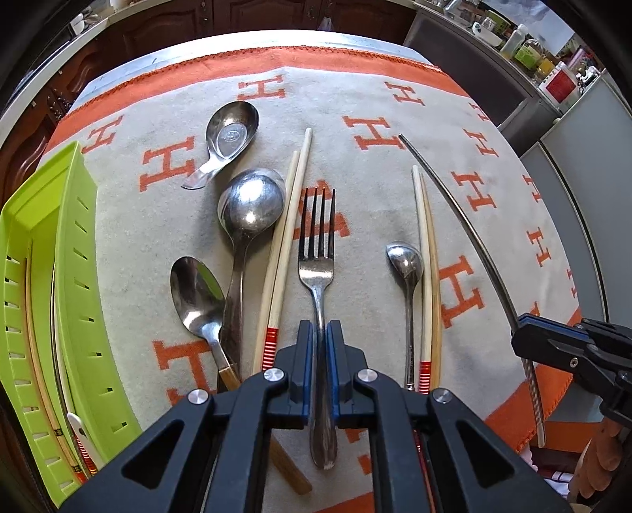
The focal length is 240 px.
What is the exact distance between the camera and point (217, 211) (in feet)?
0.46

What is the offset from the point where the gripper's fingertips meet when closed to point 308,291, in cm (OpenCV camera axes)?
(-0.3, -2.2, 0.5)

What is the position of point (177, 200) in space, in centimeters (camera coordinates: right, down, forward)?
(-9.1, -4.5, 13.9)

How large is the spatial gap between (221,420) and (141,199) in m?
0.15

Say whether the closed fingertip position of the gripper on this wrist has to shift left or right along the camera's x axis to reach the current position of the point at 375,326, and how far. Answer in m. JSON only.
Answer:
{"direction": "right", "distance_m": 0.036}

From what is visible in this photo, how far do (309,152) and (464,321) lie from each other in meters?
0.17

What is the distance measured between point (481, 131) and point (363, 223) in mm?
274

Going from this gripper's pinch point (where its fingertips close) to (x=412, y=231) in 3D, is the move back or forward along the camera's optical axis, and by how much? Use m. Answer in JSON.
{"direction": "forward", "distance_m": 0.030}

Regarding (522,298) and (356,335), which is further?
(522,298)

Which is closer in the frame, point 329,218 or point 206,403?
point 206,403

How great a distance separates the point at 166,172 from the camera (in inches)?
5.65

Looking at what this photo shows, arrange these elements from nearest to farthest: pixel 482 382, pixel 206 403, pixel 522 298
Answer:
pixel 206 403 < pixel 482 382 < pixel 522 298

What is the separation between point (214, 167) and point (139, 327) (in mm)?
112

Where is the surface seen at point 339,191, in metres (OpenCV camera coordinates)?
(0.017, -0.053, 0.160)

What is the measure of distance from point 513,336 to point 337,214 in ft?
0.42

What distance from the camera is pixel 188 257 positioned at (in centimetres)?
11.8

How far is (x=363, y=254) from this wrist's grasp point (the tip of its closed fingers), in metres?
0.06

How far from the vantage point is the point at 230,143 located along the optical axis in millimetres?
156

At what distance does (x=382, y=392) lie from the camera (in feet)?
0.23

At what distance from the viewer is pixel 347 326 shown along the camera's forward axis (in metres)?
0.13

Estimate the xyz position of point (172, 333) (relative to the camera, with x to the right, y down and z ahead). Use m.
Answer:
(-0.079, 0.037, 0.115)

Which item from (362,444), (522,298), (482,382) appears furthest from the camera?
(522,298)

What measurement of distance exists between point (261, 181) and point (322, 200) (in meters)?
0.04

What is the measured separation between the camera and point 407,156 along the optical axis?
0.609ft

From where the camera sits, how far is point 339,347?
9.6 cm

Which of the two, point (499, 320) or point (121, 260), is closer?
point (121, 260)

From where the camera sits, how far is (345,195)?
15.9 centimetres
